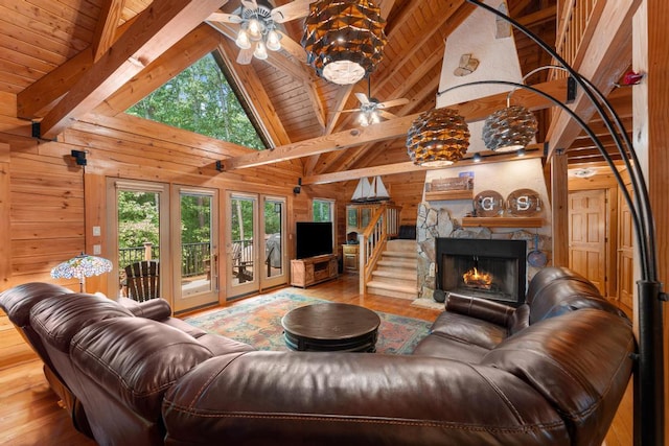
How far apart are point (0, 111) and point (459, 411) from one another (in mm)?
4706

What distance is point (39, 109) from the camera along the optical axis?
115 inches

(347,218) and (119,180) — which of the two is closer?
(119,180)

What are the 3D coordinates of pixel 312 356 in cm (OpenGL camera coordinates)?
(-7, -39, -78)

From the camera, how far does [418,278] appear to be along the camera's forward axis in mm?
5082

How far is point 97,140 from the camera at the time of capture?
346cm

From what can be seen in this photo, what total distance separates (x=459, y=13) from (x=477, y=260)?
14.0 feet

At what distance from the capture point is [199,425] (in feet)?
2.08

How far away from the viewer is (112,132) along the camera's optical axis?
3.59 metres

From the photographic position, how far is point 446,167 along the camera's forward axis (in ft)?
15.8

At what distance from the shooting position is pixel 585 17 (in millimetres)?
1733

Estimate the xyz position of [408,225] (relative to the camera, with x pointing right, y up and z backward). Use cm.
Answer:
(212, -6, -761)

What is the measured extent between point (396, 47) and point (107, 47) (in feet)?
13.4

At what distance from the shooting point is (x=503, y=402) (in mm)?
593

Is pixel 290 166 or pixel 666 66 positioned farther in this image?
pixel 290 166

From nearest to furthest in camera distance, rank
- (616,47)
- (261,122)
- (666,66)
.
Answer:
(666,66), (616,47), (261,122)

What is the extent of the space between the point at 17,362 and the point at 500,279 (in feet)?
21.1

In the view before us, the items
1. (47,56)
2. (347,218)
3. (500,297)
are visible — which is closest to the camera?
(47,56)

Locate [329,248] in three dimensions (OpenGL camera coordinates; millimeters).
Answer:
(-125, -668, -7047)

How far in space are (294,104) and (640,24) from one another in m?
5.17

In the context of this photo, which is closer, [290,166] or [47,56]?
[47,56]

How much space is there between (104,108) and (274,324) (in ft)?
12.1

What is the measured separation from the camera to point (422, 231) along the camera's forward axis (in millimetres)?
5102
